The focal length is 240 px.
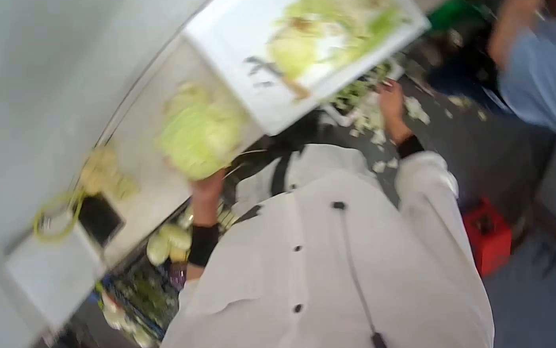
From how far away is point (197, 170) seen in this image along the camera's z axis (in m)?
0.368

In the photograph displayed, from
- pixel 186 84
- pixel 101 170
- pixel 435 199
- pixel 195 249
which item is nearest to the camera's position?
pixel 435 199

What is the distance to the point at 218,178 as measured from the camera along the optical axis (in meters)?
0.454

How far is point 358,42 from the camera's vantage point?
579 millimetres

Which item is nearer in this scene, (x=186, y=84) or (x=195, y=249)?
(x=195, y=249)

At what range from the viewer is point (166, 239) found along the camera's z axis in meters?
1.125

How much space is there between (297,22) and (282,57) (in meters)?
0.113

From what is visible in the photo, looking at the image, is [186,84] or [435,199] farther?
[186,84]

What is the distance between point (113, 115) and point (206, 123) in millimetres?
663

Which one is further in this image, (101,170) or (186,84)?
(101,170)

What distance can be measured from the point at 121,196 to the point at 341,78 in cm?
97.1

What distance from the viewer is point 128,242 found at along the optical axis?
98.9cm

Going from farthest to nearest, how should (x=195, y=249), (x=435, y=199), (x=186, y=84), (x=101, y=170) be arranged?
(x=101, y=170), (x=186, y=84), (x=195, y=249), (x=435, y=199)

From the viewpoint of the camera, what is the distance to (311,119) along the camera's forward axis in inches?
82.26

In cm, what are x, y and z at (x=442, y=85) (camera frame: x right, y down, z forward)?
(106.0, -55.5, 122.7)

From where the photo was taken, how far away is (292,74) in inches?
24.98

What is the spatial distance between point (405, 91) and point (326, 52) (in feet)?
3.513

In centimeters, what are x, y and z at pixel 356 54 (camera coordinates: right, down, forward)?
(22.0, -32.7, 59.2)

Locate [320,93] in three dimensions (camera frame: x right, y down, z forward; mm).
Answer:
(118, -221, 637)

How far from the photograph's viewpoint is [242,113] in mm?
688

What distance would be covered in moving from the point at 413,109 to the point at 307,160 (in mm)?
1128

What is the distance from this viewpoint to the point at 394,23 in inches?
21.26

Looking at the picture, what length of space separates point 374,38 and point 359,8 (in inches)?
3.87
